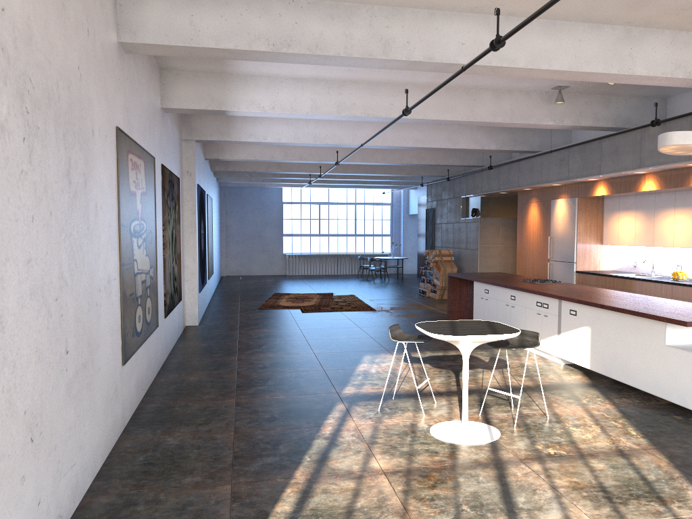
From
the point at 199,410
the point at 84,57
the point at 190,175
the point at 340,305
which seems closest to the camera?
the point at 84,57

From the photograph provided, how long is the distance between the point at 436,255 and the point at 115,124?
11509 millimetres

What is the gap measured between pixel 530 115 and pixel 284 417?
6.20 metres

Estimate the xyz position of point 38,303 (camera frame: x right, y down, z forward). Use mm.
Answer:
(-1778, 167, 3199)

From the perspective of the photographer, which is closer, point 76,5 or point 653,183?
point 76,5

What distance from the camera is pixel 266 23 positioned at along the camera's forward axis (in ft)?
18.3

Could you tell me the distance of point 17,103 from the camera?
2922mm

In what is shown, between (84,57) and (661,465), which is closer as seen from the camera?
(84,57)

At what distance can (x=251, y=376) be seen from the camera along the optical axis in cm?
740

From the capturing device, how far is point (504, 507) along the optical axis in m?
3.88

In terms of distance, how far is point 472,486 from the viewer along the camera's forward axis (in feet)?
13.8

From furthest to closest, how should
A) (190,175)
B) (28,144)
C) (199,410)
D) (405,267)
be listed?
(405,267), (190,175), (199,410), (28,144)

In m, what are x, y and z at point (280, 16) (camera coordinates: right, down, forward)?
(-0.86, -2.40, 5.60)

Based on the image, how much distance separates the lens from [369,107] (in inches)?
345

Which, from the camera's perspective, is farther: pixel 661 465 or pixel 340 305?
pixel 340 305

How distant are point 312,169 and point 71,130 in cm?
1351

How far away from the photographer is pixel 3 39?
2765mm

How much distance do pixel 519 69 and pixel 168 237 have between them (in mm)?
5429

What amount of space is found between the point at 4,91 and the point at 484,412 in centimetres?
478

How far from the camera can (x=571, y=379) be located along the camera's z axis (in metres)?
7.27

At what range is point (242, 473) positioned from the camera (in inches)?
174

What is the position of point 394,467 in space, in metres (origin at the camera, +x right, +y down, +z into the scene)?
(0.18, 1.48, 4.53)

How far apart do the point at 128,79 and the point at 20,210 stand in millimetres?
3306
